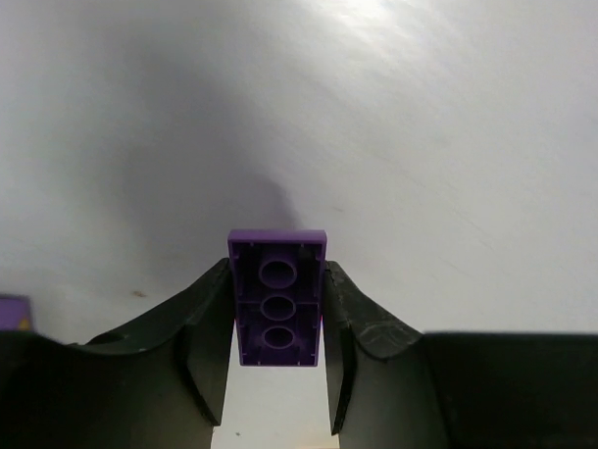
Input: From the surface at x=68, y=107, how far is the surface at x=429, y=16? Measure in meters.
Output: about 0.132 meters
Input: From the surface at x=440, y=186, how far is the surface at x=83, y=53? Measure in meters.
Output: about 0.149 meters
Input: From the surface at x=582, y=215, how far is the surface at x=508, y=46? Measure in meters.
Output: about 0.102 meters
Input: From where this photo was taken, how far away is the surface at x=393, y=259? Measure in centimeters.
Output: about 19.2 centimeters
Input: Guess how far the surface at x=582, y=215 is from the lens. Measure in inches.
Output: about 7.6 inches
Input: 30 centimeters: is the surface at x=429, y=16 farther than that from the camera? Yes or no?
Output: no
